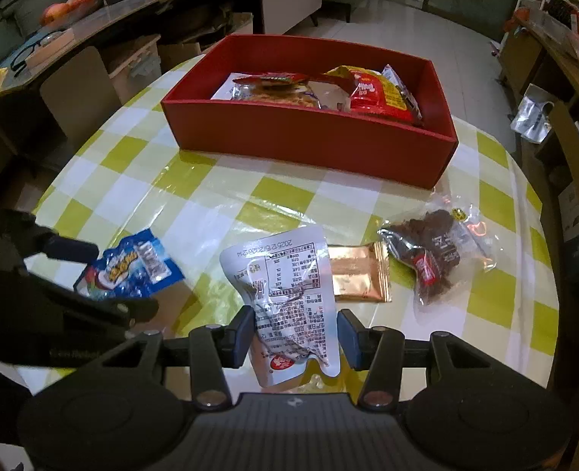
From this vantage point, how far off is the surface at (496, 229) in cm?
24.2

Quick one: the surface at (232, 26) nearer the lens than the surface at (351, 153)?
no

What's the range from the camera to the surface at (464, 67) in cm?
98.9

How much extra distance from the camera does the surface at (486, 112) have compared with the surface at (484, 261) in cm?
57.8

Can you tell how far the surface at (424, 359) is from the camera in cm?
8.1

How long would a straight line from the surface at (351, 153) to the surface at (464, 67) be in cm?
129.3

I need the actual distance from the surface at (424, 359) to the surface at (484, 261), not the on-screen one. Measure in cm.
20.1

